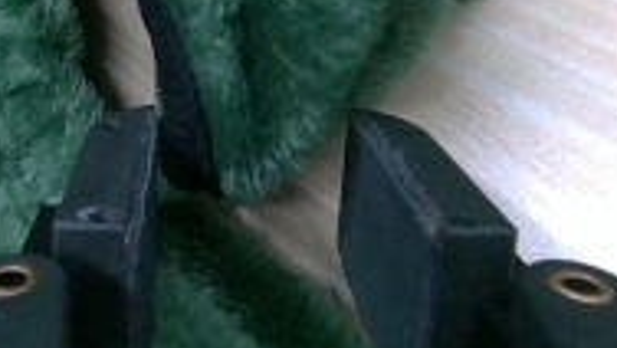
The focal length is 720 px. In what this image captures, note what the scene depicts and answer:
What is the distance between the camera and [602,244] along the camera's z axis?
12.3cm

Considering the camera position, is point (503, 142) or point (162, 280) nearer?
point (162, 280)

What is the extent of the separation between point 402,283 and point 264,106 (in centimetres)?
3.3

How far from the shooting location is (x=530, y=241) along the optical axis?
4.86 inches

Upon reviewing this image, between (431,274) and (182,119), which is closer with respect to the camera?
(431,274)

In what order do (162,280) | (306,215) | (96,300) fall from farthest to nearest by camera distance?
(306,215)
(162,280)
(96,300)

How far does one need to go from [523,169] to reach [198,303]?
2.45 inches

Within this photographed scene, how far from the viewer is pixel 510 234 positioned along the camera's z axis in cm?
7.1

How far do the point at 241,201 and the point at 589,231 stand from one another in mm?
57

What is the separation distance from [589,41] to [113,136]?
90 millimetres

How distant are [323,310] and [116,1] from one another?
0.263 ft

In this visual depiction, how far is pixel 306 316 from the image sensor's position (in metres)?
0.096

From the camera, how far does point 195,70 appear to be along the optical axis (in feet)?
0.324

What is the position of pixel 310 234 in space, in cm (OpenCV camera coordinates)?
(0.0, 0.9, 11.4)

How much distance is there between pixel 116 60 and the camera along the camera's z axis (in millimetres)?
137

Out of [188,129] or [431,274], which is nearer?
[431,274]

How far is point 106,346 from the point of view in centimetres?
7.1

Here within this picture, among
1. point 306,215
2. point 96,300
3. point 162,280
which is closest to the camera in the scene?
point 96,300

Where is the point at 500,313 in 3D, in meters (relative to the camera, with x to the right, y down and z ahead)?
(0.017, 0.013, 0.072)

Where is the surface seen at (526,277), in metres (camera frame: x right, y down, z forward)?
(0.020, 0.009, 0.072)

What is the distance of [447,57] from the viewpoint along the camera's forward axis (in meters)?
0.135

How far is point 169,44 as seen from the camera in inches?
3.88
